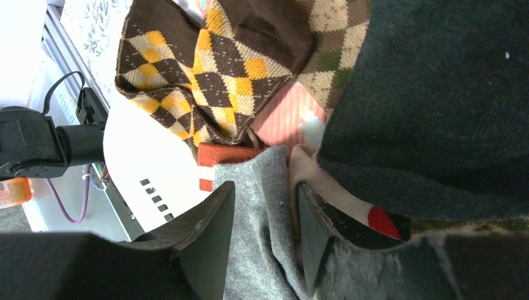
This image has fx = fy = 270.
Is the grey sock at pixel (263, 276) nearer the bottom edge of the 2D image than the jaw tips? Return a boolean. True
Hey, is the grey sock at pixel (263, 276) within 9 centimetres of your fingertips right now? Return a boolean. True
